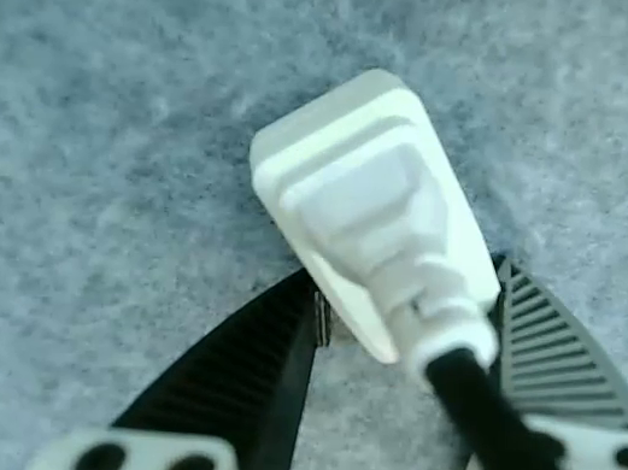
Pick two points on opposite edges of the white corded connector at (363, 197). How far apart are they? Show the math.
True size ≈ 4.7 cm
Endpoints: (315, 100), (441, 353)
Size in pixels = √((441 − 315)² + (353 − 100)²) = 283 px
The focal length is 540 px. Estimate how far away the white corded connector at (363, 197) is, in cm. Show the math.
Depth = focal length × true size / size in pixels = 540 × 4.7 / 283 = 9.0 cm
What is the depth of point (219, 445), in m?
0.07
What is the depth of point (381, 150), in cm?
8.7
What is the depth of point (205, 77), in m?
0.10
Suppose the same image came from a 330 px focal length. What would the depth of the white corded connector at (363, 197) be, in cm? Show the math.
Depth = focal length × true size / size in pixels = 330 × 4.7 / 283 = 5.5 cm
